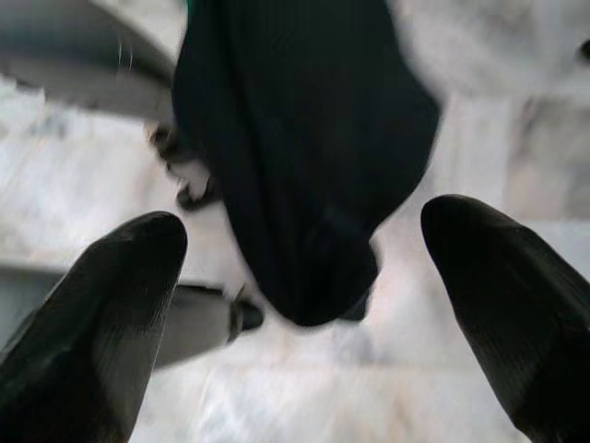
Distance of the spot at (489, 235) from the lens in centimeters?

Around 7.4 cm.

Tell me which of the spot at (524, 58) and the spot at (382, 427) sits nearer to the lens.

The spot at (382, 427), I think.

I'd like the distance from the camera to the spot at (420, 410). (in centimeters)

Around 62.9 cm.

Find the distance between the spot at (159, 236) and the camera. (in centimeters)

The depth is 8.5 cm.

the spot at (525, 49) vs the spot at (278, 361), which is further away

The spot at (525, 49) is farther.

